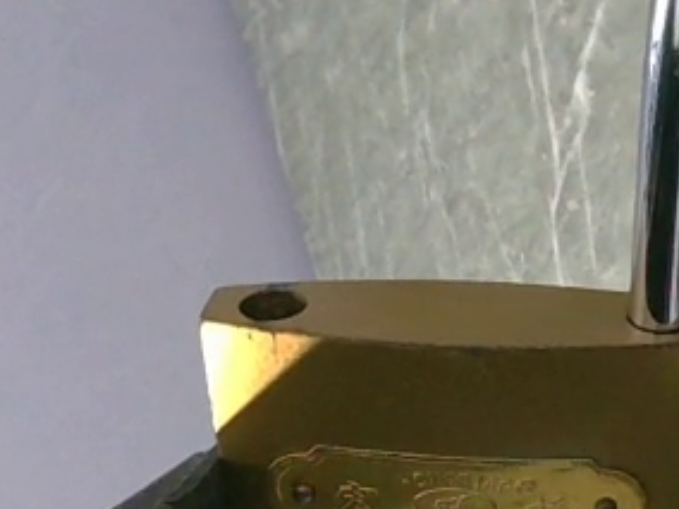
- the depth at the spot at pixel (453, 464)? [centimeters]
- 12.9 cm
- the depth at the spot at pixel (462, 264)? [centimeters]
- 60.0 cm
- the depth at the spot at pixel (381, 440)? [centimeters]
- 13.0 cm
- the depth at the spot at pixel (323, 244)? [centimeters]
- 79.1 cm
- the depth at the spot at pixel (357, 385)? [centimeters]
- 12.8 cm
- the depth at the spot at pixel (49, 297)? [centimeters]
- 77.8 cm
